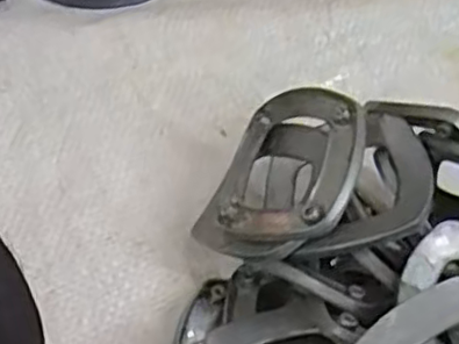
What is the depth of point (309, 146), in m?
0.275
